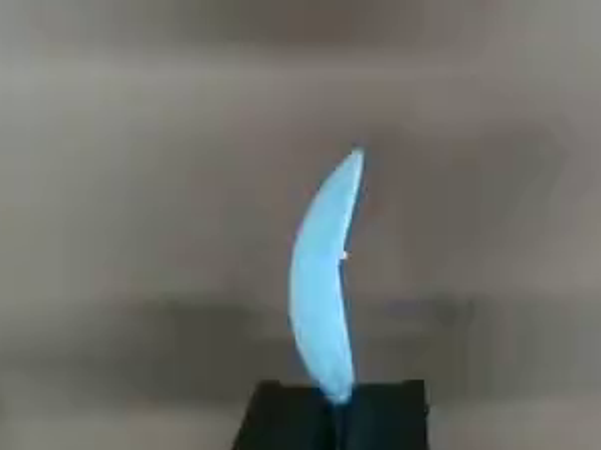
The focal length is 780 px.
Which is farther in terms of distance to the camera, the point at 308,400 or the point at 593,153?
the point at 593,153

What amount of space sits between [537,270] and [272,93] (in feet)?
0.244

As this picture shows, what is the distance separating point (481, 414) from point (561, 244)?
5.0cm

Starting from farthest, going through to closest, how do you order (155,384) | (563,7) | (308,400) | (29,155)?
(155,384) → (29,155) → (563,7) → (308,400)

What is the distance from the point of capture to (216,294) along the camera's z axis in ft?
0.615

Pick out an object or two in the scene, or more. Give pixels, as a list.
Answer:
- blue spoon (326,272)

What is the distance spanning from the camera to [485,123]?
16.8 centimetres

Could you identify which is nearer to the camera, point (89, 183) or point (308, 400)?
point (308, 400)

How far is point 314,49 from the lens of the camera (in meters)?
0.164

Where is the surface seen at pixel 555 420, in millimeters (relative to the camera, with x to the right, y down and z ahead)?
(65, 50, 195)

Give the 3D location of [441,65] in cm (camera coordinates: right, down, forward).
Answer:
(3.0, -3.4, 16.4)

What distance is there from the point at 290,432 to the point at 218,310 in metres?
0.067

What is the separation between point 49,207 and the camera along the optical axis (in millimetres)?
182

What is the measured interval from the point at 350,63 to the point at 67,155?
0.066 m

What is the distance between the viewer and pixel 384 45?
0.535 feet

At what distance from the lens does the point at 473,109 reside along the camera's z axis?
0.167 meters

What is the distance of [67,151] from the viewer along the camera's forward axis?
0.177m

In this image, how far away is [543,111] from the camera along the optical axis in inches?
6.53
